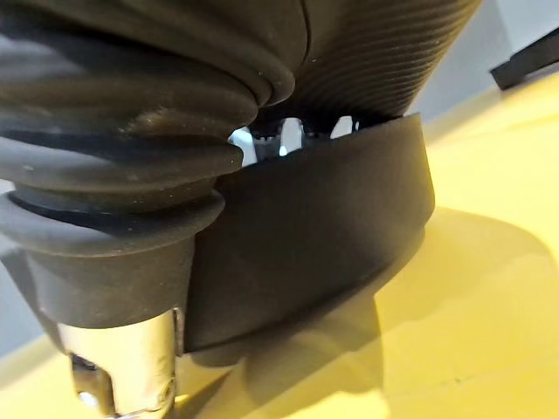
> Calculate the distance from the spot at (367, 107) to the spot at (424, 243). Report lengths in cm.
Somewhere around 8.8 centimetres.
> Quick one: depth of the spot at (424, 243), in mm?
That's 145 millimetres.
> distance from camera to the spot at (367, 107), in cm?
9.4 centimetres or so.
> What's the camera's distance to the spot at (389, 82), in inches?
Around 3.1 inches.
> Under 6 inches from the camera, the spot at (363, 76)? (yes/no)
Yes.
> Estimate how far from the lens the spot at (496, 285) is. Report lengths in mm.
Looks like 107 millimetres.
